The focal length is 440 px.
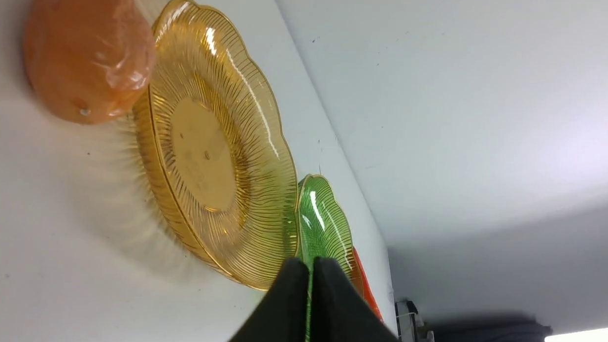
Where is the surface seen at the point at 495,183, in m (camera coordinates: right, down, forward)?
(0.430, 0.027, 1.002)

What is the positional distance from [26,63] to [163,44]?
5.29 inches

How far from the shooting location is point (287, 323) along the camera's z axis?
8.2 cm

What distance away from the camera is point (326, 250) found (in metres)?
0.57

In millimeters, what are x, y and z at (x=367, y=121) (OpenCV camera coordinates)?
(129, -101, 905)

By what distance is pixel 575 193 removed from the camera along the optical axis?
100.9 centimetres

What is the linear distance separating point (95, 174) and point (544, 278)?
132.5cm

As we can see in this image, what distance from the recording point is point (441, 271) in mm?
1301

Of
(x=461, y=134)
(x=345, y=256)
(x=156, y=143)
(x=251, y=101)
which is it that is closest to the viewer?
(x=156, y=143)

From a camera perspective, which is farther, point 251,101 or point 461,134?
point 461,134

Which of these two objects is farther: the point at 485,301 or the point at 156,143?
the point at 485,301

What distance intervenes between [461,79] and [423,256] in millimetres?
600

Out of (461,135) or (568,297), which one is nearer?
(461,135)

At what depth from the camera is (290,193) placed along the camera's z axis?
1.633ft

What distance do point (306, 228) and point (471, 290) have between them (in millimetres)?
1021

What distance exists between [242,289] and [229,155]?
5.04 inches

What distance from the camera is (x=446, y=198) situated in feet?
3.47

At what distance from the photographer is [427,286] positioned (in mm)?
1371

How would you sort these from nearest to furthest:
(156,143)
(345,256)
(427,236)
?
(156,143) → (345,256) → (427,236)

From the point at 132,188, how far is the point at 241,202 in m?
0.15

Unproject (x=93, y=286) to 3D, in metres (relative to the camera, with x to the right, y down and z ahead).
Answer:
(-0.115, 0.064, 0.244)

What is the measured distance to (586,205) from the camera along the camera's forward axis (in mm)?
1033

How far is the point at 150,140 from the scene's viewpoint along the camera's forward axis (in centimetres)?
27.1
